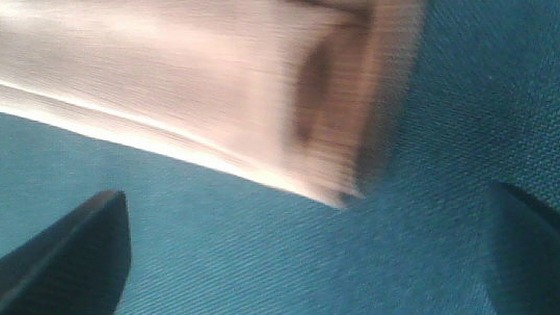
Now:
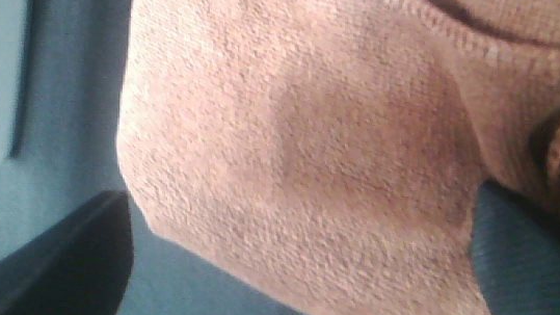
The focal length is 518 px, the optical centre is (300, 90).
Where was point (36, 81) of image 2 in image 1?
out of view
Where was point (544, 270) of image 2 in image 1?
on the gripper
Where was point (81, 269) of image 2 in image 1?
on the gripper
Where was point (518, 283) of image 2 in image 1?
on the gripper
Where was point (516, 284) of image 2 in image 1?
on the gripper
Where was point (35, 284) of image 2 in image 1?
on the gripper
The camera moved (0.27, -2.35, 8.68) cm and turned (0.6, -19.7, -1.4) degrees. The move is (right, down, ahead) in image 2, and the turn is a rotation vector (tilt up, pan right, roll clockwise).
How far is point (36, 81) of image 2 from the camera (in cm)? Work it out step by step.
Match in image 1: out of view, so can't triangulate
Estimated depth ≈ 42.7 cm
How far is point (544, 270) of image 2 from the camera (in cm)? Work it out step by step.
Match in image 1: it moves with the camera, so can't triangulate
Estimated depth ≈ 9.1 cm
